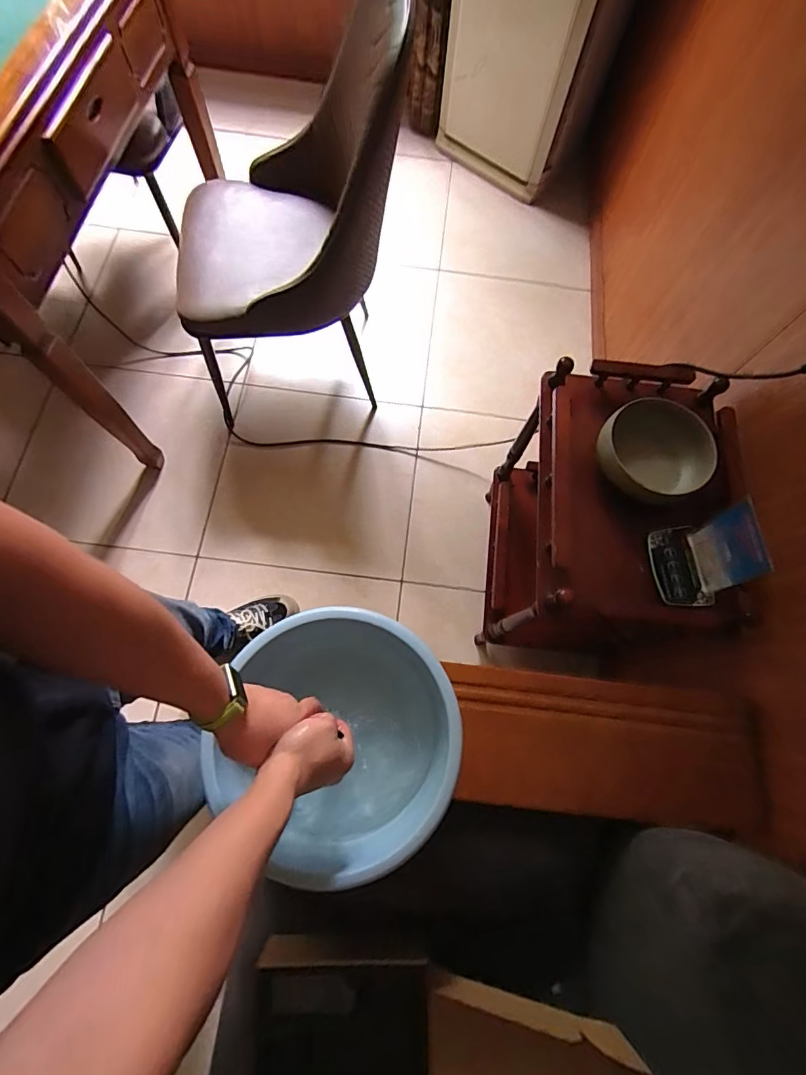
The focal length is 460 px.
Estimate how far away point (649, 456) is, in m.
0.785
